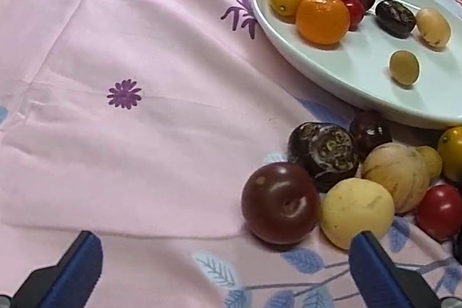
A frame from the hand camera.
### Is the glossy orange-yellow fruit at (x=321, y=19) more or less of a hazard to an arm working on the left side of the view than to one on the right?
less

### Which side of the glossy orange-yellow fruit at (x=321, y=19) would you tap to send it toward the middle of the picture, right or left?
right

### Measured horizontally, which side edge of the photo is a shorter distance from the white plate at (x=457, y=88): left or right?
right

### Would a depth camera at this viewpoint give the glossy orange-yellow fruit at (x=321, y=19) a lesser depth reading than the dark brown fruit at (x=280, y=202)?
no

